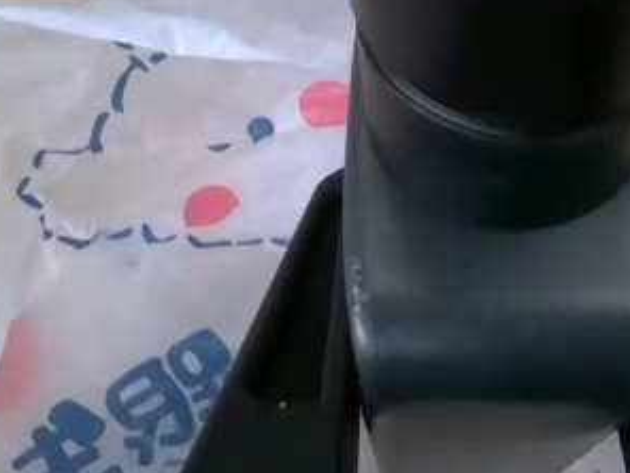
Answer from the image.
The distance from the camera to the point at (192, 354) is 7.2 in.
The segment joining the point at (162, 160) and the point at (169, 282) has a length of 1.3 in.
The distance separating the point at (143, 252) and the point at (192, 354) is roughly 1.2 in.
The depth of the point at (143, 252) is 6.6 in.
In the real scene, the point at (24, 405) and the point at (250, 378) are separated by 4.2 in, point to point.
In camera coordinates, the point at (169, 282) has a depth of 6.9 in.
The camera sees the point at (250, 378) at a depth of 3.4 in.
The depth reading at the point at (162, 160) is 6.3 in.
